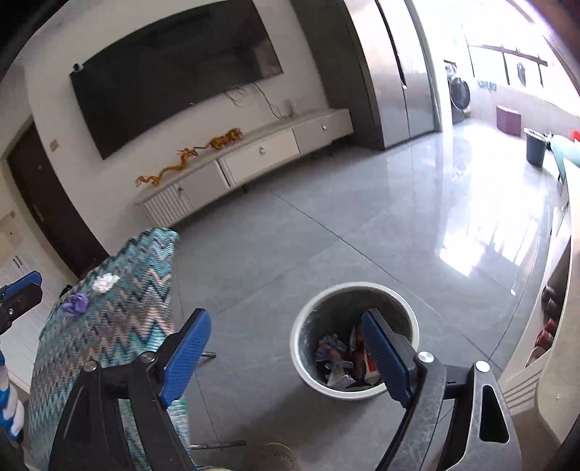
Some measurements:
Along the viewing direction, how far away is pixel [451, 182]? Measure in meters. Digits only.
1.06

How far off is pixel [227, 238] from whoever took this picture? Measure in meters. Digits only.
1.26

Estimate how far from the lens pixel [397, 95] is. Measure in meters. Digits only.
1.33

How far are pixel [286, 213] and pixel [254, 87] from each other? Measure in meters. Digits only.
1.15

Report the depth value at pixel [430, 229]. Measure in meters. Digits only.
0.86

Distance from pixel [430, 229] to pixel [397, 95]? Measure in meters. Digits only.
1.31

